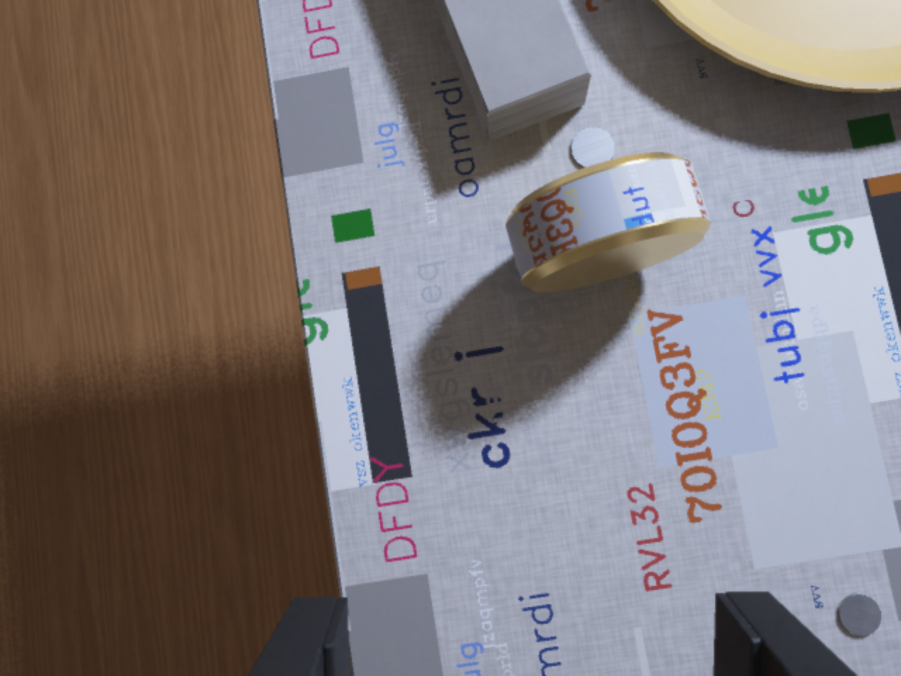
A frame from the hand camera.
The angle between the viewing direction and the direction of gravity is 8 deg.
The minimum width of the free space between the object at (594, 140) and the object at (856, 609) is 0.23 meters.
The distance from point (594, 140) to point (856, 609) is 0.25 meters.
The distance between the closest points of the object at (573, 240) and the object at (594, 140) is 0.02 meters.
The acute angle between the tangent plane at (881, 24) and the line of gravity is 90 deg.
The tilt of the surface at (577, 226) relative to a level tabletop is 24 deg.
